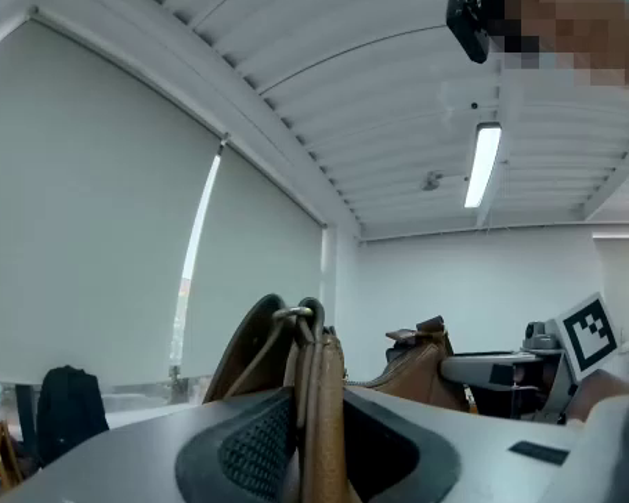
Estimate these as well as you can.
If I'm looking through this camera, how far away is the spot at (257, 201)?
1: 3.16 meters
2: 1.88 meters
2

If I'm looking through this camera, how far away is the spot at (354, 250)?
1: 12.50 meters
2: 6.63 meters
3: 3.51 meters
3

If I'm looking through this camera, how far away is the spot at (217, 159)?
1: 0.80 meters
2: 1.52 meters
3: 2.89 meters
4: 0.42 meters
2

If I'm looking through this camera, how far away is the spot at (372, 286)?
1: 1.91 meters
2: 3.34 meters
2

If I'm looking through this camera, how far away is the spot at (440, 115)?
1: 1.56 meters
2: 0.15 meters
3: 0.72 meters
4: 0.33 meters
1

If I'm looking through this camera, how far away is the spot at (357, 311)?
1: 1.50 meters
2: 3.24 meters
2

Where along the depth axis is the spot at (397, 167), counting from the camera?
1: 10.35 meters
2: 22.06 meters
3: 2.28 meters
4: 4.86 meters
3

Give me the direct distance from the spot at (257, 201) to the spot at (217, 159).
1: 0.19 meters
2: 0.50 meters
3: 0.31 meters
2

